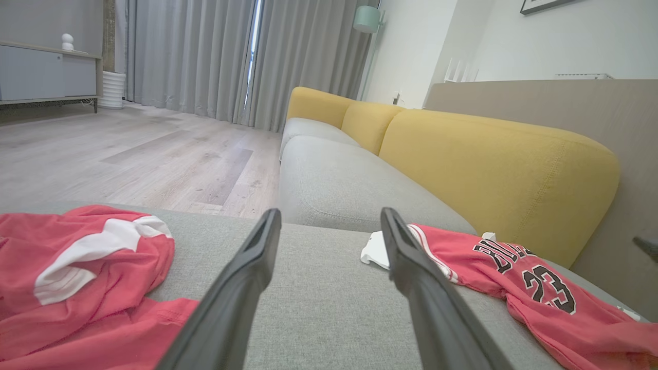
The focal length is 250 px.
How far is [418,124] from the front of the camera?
1.303m

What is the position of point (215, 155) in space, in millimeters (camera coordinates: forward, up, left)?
(1865, 302, 846)

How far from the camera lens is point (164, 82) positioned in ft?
10.133

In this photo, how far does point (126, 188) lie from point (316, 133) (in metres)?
1.116

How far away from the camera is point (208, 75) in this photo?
3155 millimetres

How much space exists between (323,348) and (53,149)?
190.0cm

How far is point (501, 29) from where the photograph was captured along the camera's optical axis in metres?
1.557

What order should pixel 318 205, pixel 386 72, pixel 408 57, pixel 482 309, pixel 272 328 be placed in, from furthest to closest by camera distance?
pixel 386 72 → pixel 408 57 → pixel 318 205 → pixel 482 309 → pixel 272 328

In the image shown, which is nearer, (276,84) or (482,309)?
(482,309)

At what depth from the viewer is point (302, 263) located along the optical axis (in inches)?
12.66

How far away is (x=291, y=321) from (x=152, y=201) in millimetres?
1127

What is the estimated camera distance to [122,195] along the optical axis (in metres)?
1.069

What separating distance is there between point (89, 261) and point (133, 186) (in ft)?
4.005

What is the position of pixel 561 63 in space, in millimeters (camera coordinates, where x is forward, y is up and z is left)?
(1171, 652, -1136)

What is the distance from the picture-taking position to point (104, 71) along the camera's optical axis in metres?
2.295

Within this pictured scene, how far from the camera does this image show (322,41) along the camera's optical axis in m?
3.229

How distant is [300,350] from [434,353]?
18.2 centimetres

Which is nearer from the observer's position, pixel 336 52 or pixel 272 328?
pixel 272 328

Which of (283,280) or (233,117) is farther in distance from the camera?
(233,117)

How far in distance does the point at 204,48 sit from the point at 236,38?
404 millimetres

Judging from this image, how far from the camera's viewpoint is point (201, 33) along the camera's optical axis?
297.1cm

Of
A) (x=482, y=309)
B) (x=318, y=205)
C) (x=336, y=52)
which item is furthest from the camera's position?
(x=336, y=52)

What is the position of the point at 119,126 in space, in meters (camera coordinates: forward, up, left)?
(1.994, 0.570, 1.707)
